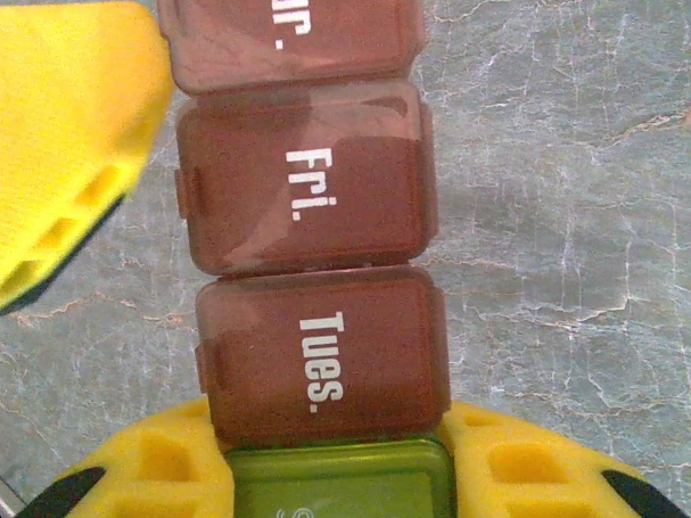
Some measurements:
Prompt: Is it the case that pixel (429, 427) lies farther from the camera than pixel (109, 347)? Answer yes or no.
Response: no

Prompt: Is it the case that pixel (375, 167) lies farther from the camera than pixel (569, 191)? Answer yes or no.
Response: no

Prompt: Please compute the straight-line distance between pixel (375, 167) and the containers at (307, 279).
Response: 0.8 inches

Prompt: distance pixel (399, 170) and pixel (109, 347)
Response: 11.2 inches

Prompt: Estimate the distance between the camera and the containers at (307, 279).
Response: 2.8 inches

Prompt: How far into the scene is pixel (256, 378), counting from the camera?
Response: 2.8 inches

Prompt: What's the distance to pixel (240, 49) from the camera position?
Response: 2.6 inches

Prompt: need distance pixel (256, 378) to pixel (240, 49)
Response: 2.0 inches

